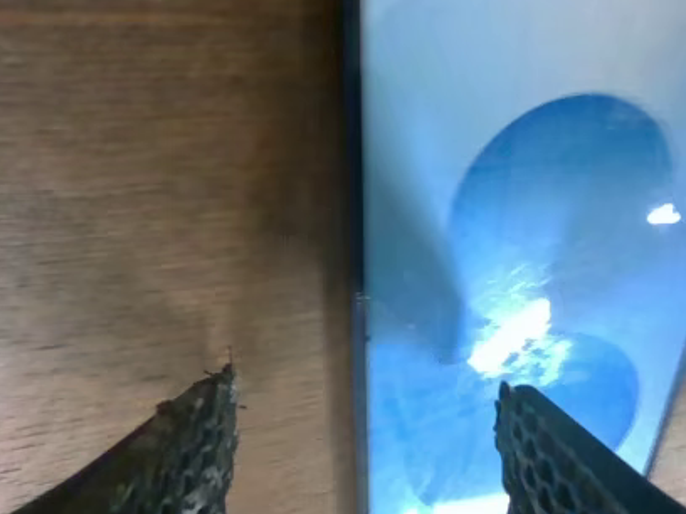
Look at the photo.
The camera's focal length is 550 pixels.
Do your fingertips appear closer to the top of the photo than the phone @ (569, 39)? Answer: No.
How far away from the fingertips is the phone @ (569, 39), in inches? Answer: 2.7 in.
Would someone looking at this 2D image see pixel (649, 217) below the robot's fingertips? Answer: No.
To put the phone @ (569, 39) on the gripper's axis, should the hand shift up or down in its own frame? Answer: Up.
